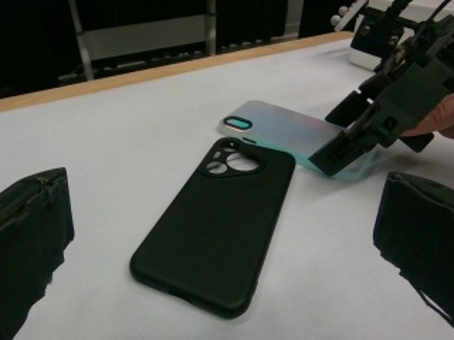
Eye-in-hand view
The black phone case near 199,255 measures 7.4cm across.
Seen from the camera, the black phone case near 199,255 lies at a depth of 19.4cm.
